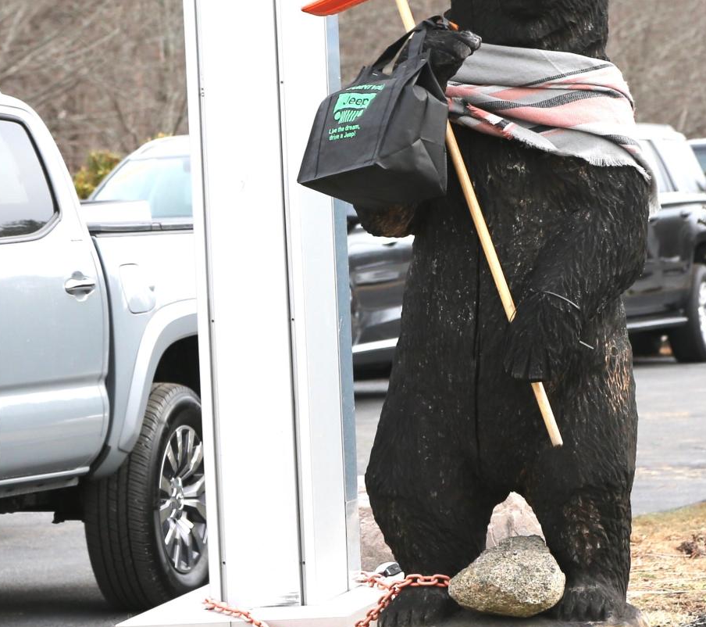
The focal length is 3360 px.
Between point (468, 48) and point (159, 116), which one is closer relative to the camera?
point (468, 48)

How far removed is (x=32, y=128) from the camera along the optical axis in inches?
547

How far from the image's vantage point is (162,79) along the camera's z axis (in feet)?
160

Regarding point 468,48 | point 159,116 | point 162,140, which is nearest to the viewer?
point 468,48

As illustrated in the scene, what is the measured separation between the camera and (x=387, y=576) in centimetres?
1097

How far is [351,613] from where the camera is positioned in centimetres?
978

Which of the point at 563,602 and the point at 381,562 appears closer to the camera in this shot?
the point at 563,602

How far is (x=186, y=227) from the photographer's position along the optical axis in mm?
15071

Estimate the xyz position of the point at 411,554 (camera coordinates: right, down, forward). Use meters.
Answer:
(0.16, 0.66, 9.19)

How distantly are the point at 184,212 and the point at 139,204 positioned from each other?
9279 millimetres

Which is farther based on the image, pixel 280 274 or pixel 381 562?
pixel 381 562

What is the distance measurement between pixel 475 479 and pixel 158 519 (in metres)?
4.71

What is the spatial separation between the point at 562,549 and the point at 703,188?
2622cm

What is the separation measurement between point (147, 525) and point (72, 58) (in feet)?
96.2

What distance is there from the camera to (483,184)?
9.08 m

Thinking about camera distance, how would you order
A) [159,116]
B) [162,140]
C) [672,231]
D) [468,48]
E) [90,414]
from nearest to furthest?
1. [468,48]
2. [90,414]
3. [162,140]
4. [672,231]
5. [159,116]

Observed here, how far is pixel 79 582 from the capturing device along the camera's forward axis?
15.6 metres

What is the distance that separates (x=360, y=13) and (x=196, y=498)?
39871 millimetres

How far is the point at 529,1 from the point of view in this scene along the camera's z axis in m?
8.89

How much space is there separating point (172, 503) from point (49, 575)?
212 cm

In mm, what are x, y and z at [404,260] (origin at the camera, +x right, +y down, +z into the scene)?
(405, -411, 26167)

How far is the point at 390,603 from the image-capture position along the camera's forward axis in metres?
9.23

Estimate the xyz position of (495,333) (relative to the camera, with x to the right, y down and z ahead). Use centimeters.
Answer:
(38, 5, 886)
